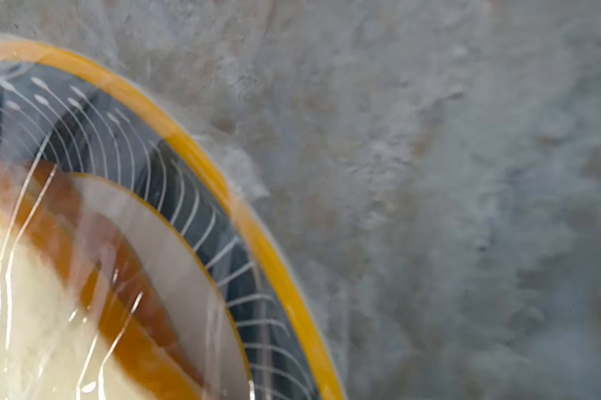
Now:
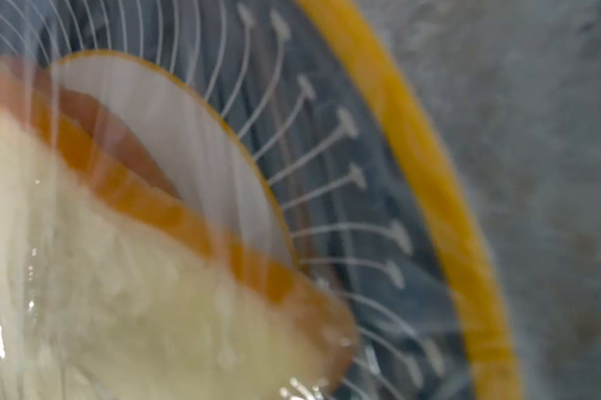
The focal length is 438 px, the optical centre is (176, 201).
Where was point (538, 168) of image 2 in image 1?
[447, 332]
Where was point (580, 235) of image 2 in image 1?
[471, 383]
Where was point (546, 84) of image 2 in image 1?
[455, 277]
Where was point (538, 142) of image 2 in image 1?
[448, 315]
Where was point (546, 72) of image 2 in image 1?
[455, 270]
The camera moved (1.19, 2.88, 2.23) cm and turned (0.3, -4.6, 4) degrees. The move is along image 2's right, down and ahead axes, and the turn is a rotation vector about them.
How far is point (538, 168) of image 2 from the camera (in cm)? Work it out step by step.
Match in image 1: (447, 332)
Lens distortion: small, but non-square pixels can throw off triangulation
Depth ≈ 7.2 cm
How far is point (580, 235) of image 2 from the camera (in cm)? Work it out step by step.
Match in image 1: (471, 383)
Lens distortion: small, but non-square pixels can throw off triangulation
Depth ≈ 7.0 cm
